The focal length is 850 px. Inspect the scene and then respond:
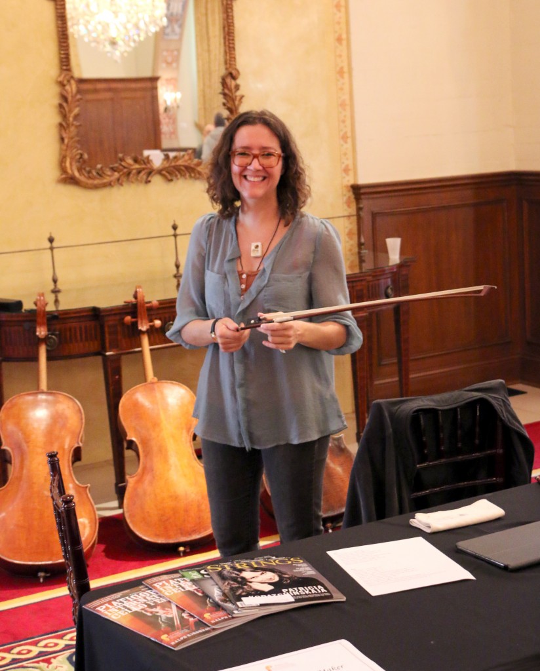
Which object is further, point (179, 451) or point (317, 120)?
point (317, 120)

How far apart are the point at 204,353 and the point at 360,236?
112 centimetres

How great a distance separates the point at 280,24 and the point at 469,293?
2847mm

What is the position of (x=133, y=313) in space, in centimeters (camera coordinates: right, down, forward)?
(-57, -9, 351)

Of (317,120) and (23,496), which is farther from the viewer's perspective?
(317,120)

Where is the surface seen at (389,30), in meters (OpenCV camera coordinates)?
(0.65, -1.66, 4.61)

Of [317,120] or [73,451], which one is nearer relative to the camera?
[73,451]

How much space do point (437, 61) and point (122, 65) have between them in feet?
6.15

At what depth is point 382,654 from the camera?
3.97ft

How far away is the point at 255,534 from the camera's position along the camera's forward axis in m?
2.12

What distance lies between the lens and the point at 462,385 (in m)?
5.23

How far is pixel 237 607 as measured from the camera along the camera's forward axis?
52.4 inches

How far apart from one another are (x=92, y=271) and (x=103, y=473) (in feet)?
3.21

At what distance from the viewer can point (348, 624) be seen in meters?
1.29

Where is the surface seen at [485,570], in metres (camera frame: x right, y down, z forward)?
(0.37, 0.40, 1.46)

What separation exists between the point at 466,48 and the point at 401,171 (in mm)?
835

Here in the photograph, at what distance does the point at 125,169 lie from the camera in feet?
13.1

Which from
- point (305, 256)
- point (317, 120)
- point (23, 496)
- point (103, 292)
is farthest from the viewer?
point (317, 120)

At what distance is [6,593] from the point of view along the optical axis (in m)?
2.97

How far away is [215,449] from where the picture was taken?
204 centimetres

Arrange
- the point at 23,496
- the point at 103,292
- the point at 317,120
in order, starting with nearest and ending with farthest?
the point at 23,496, the point at 103,292, the point at 317,120

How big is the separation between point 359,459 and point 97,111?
8.29 ft

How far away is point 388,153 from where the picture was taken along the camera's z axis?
4711mm
